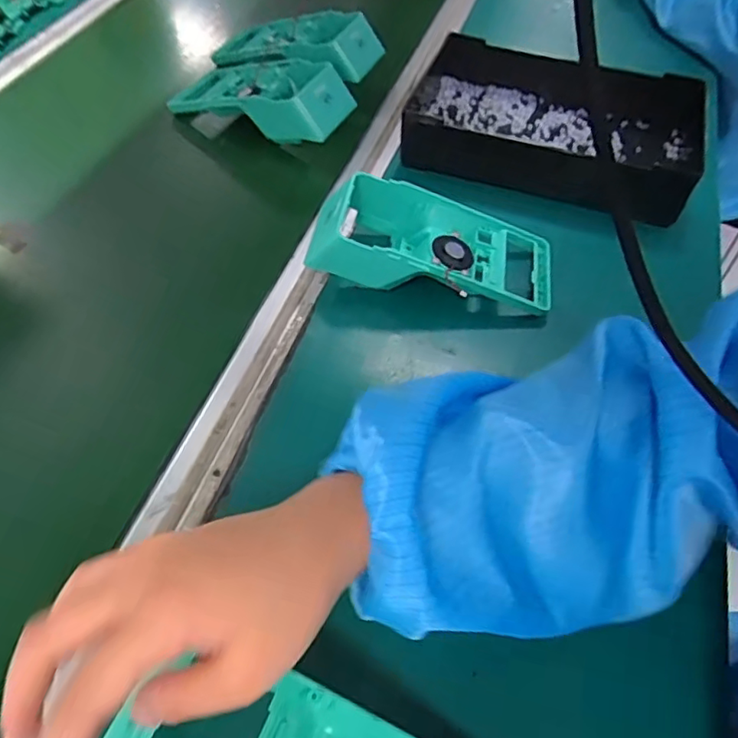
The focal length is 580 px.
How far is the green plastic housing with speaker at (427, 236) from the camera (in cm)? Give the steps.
Endpoints: (316, 221), (551, 272)
Physical size ≈ 19.0 cm
Apparent size = sqrt((551 - 316)^2 + (272 - 221)^2) = 240 px
Depth = focal length * physical size / apparent size = 580 * 19.0 / 240 = 45.9 cm
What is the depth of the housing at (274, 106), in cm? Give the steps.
Endpoints: (168, 109), (354, 98)
Physical size ≈ 19.2 cm
Apparent size = sqrt((354 - 168)^2 + (109 - 98)^2) = 186 px
Depth = focal length * physical size / apparent size = 580 * 19.2 / 186 = 59.9 cm
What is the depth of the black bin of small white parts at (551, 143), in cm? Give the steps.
Endpoints: (405, 105), (704, 166)
Physical size ≈ 29.3 cm
Apparent size = sqrt((704 - 405)^2 + (166 - 105)^2) = 305 px
Depth = focal length * physical size / apparent size = 580 * 29.3 / 305 = 55.7 cm
